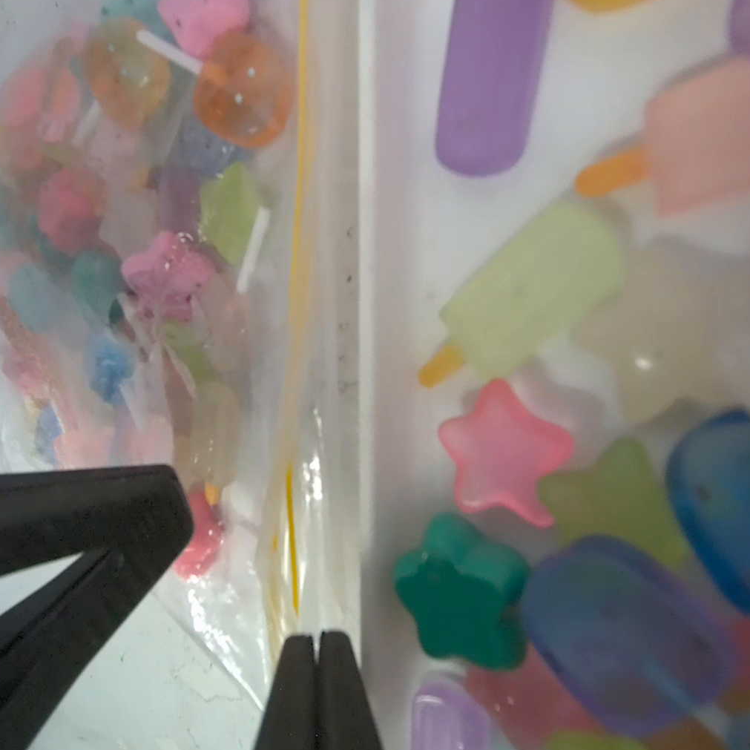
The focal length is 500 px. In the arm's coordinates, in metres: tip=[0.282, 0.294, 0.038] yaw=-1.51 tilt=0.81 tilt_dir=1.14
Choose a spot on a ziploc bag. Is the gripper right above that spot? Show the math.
Ziploc bag: at (145, 222)
Spot straight below the gripper: (359, 627)
Offset right in the picture ≈ -0.073 m
Offset up in the picture ≈ 0.085 m
Picture right, in the arm's axes = (cos(yaw), sin(yaw)) = (cos(-1.51), sin(-1.51)) = (0.061, -0.998)
Picture up, in the arm's axes = (-sin(yaw), cos(yaw)) = (0.998, 0.061)
Move = offset right × picture right + offset up × picture up = -0.073 × (0.061, -0.998) + 0.085 × (0.998, 0.061) = (0.080, 0.078) m
Goal = tip + move = (0.282, 0.294) + (0.080, 0.078) = (0.362, 0.372) m
Distance to move = √(0.080² + 0.078²) = 0.112 m
Lined up (within 0.02 m)? 0.112 ≥ 0.02, so no
